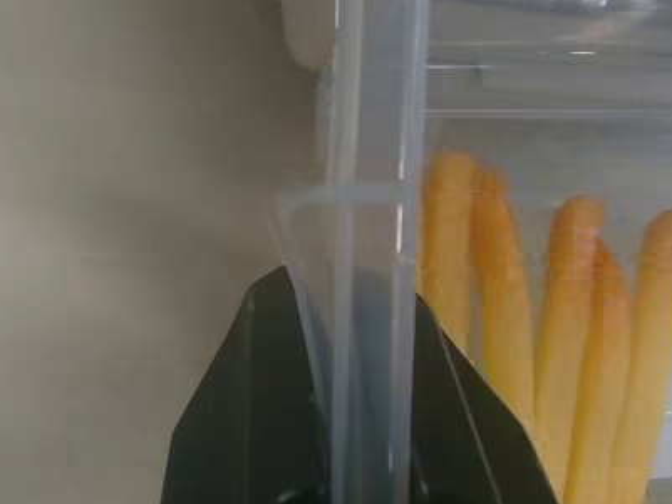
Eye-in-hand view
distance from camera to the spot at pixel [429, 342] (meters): 0.072
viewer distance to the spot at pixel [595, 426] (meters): 0.122
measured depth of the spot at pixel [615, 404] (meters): 0.124
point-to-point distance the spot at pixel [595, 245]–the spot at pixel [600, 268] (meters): 0.005
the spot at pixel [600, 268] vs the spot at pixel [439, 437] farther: spot at pixel [600, 268]
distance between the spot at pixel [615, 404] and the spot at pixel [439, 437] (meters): 0.072
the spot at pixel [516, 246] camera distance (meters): 0.122
